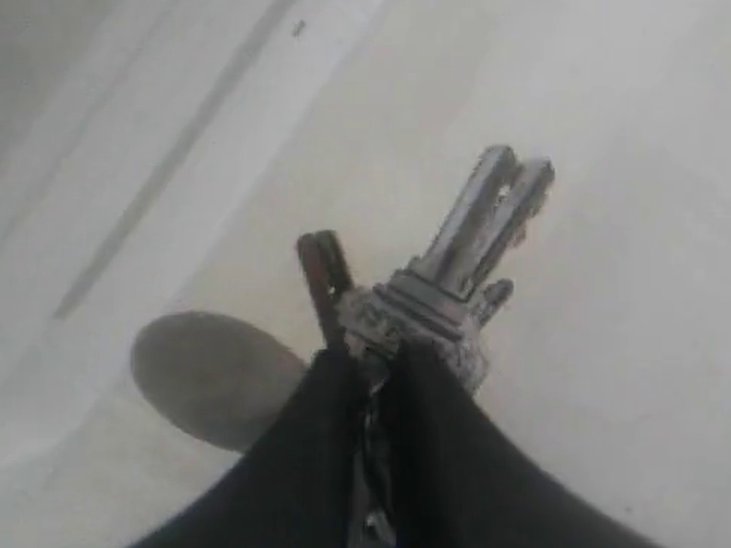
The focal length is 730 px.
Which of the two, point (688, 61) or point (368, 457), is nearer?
point (368, 457)

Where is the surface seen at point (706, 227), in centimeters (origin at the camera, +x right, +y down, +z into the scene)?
(10.3, -1.4, 22.4)

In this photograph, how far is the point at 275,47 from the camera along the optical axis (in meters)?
0.24

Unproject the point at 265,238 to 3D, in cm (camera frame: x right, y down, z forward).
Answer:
(-3.3, -1.2, 23.9)

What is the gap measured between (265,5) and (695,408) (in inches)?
7.32

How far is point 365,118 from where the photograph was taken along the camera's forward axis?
0.24 m

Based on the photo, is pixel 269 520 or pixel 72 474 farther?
pixel 72 474

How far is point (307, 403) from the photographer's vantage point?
4.30 inches

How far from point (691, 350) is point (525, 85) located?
9.6 centimetres

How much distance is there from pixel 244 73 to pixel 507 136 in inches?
3.50

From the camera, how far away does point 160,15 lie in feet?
0.82

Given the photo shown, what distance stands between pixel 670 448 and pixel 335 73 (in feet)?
0.51

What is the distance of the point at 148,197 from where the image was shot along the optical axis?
0.24 meters

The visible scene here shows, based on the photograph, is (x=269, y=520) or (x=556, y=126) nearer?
(x=269, y=520)

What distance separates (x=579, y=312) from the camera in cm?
22.6

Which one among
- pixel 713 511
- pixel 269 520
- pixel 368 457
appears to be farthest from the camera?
pixel 713 511

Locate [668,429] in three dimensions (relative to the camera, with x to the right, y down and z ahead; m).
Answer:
(0.090, 0.046, 0.220)

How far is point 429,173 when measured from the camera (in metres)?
0.23

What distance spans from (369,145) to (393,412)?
14.8 cm

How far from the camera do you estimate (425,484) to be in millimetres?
87

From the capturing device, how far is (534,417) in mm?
225

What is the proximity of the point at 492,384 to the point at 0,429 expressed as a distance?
16.0 centimetres

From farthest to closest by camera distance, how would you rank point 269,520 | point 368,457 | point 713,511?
point 713,511
point 368,457
point 269,520
